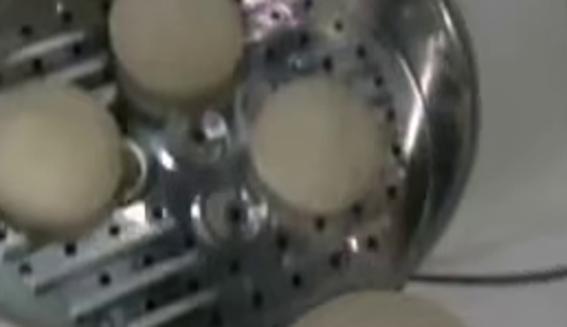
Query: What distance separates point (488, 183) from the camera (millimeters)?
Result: Maybe 603 millimeters.
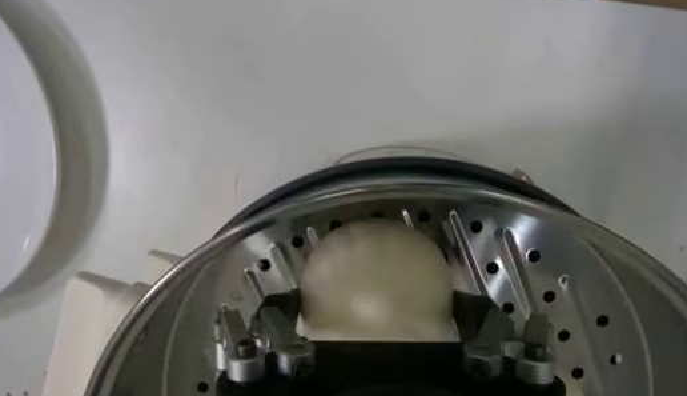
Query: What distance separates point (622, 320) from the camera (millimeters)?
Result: Maybe 232 millimeters.
